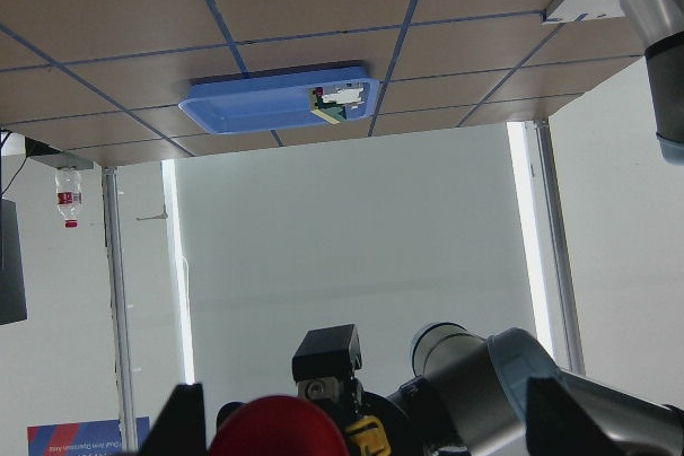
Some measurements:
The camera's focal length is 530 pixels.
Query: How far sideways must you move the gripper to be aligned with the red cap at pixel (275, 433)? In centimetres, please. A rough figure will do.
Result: left: 3 centimetres
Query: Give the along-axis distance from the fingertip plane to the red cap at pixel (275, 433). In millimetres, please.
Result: 6 millimetres
